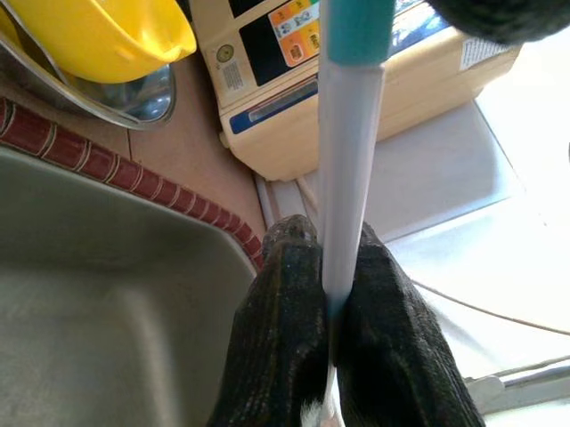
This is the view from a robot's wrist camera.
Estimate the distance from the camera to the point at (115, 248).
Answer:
289 mm.
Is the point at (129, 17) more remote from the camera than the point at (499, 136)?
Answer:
No.
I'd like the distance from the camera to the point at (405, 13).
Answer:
296 mm.
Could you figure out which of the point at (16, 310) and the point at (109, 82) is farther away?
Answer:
The point at (16, 310).
